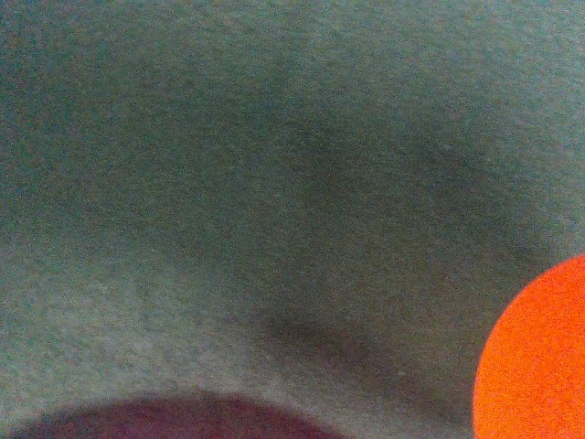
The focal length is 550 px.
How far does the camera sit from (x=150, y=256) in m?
0.14

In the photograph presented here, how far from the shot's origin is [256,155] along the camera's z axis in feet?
0.47

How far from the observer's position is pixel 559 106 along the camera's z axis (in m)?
0.14

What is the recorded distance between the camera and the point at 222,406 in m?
0.14

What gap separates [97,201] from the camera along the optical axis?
146 mm

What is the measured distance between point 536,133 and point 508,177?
0.01 m

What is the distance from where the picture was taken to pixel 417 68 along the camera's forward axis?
0.14 m

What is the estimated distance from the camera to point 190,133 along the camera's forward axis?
0.14 m

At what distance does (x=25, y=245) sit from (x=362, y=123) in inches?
3.67

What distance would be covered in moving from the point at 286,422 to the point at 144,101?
0.299 feet

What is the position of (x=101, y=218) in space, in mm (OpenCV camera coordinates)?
(-50, -1, 145)

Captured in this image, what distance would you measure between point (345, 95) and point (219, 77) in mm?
33

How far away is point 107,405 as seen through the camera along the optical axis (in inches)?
5.72

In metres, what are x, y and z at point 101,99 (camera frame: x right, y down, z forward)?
(-0.050, -0.032, 0.146)

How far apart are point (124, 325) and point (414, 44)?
0.10m

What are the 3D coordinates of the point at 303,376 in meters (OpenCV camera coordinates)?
(0.003, 0.040, 0.144)

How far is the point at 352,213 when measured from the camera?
0.14 m

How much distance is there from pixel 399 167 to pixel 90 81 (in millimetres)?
83
